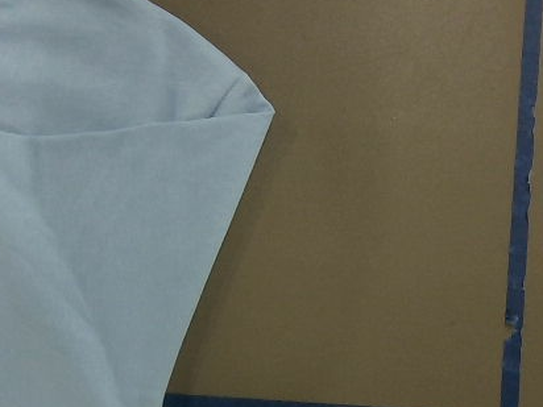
point x=157, y=53 distance from lens:
13in
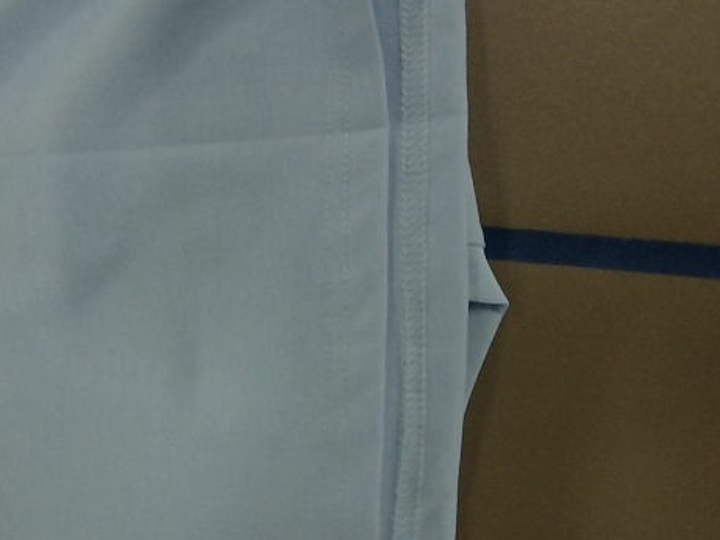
point x=461, y=259 distance from lens:
8in
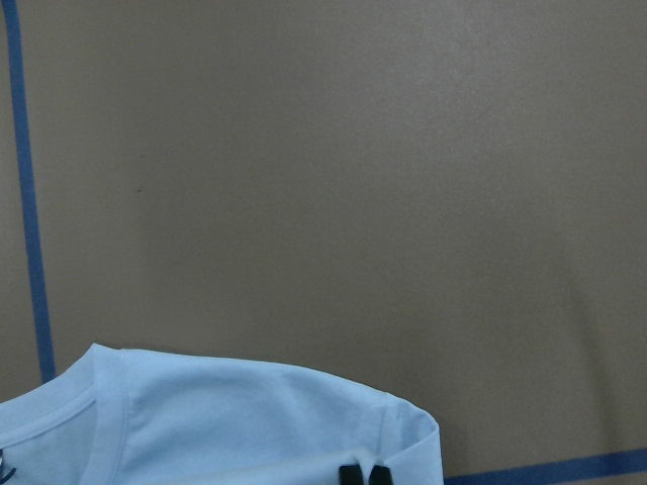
point x=33, y=338 distance from lens:
11in
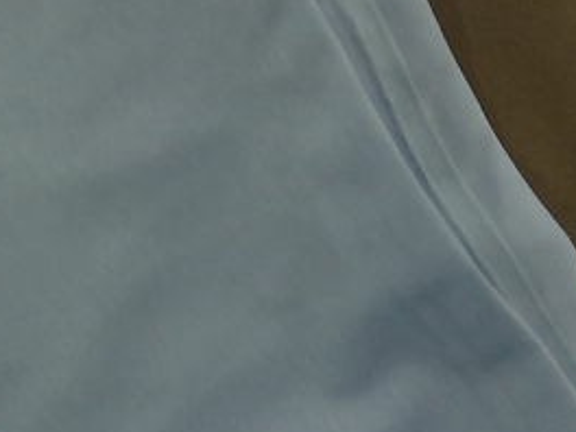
point x=173, y=180 distance from lens:
9in
